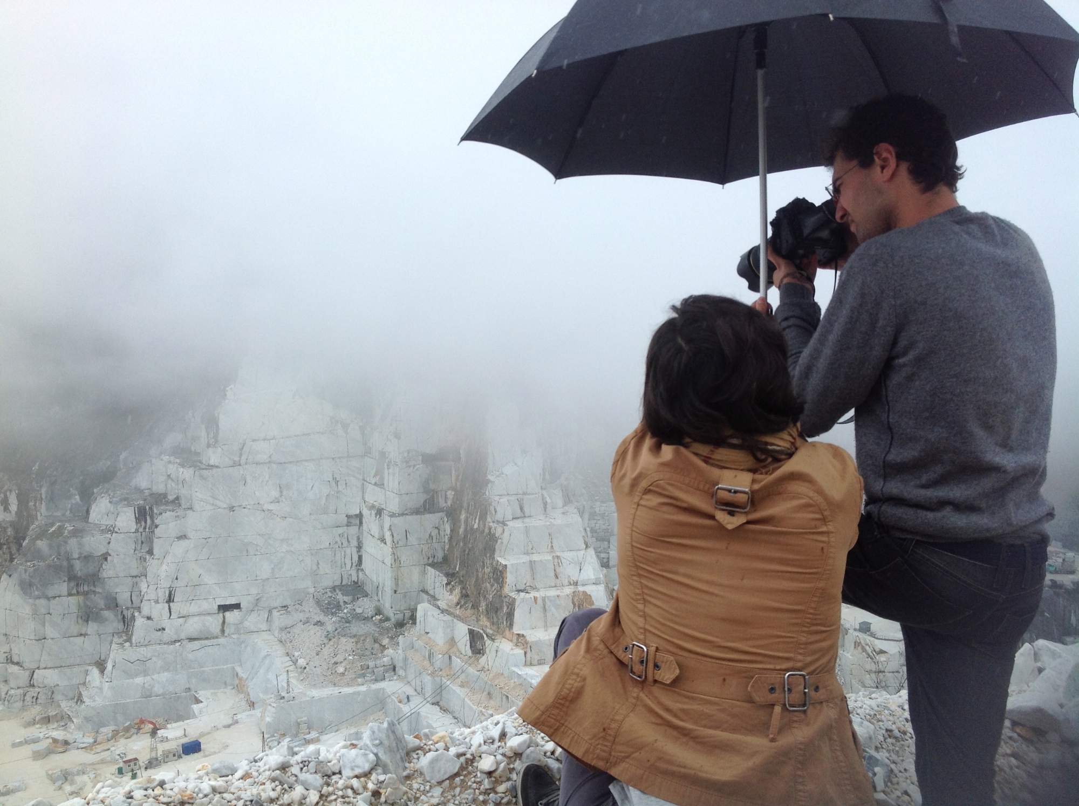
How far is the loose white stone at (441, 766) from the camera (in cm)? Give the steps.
Edges: (425, 778), (458, 759)
True size ~ 7.7 cm
Apparent size = sqrt((458 - 425)**2 + (778 - 759)**2) = 38 px
Focal length ~ 720 px
Depth = focal length * true size / apparent size = 720 * 7.7 / 38 = 145.9 cm
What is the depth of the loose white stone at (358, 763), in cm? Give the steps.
Edges: (339, 763), (376, 763)
True size ~ 7.4 cm
Apparent size = 376 - 339 = 37 px
Depth = focal length * true size / apparent size = 720 * 7.4 / 37 = 144.0 cm
